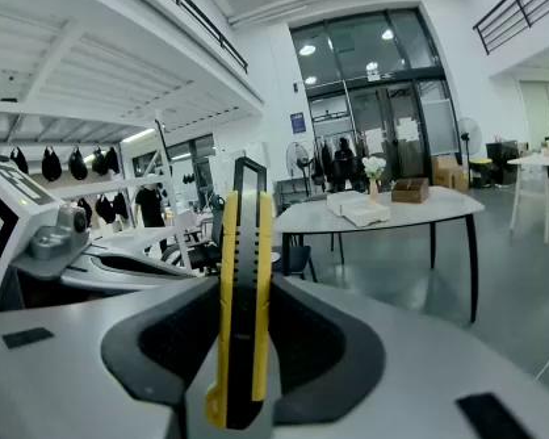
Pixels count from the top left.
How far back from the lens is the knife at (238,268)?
112 mm

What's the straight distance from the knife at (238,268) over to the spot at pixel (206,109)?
4619 mm

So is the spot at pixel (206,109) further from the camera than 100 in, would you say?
yes

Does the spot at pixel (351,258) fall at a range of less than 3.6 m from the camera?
yes

